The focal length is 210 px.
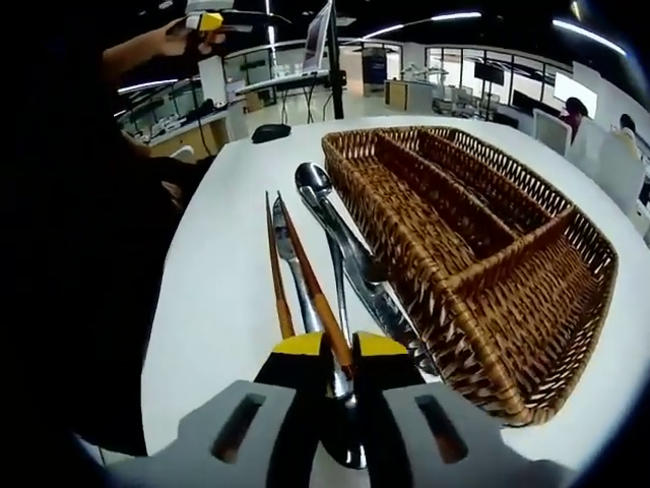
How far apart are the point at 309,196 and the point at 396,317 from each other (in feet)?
0.536

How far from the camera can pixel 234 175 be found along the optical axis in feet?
1.089

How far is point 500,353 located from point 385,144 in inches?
10.82

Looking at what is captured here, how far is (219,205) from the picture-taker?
10.33 inches

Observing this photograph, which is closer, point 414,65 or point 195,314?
point 195,314

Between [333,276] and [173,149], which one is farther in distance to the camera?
[173,149]

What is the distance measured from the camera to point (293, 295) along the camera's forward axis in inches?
6.04

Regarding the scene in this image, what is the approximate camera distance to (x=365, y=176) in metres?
0.269

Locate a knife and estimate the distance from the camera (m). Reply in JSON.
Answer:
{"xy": [381, 300], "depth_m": 0.145}

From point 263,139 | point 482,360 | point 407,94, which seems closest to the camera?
point 482,360

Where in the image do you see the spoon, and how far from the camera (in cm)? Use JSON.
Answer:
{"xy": [317, 193], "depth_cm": 24.4}

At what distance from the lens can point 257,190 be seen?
280 mm

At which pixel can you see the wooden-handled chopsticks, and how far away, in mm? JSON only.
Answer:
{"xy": [310, 275], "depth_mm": 161}

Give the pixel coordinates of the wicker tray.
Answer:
(488, 254)

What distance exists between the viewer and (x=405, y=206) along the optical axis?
21.5cm

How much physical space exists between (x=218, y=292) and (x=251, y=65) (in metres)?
6.688

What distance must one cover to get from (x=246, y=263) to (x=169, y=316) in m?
0.092

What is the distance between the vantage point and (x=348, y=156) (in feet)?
0.996

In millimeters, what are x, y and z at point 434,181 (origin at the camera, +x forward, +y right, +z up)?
(197, 100, 57)

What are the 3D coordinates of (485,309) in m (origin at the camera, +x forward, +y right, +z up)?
(0.123, 0.110, -0.053)

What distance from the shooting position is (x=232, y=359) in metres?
0.115
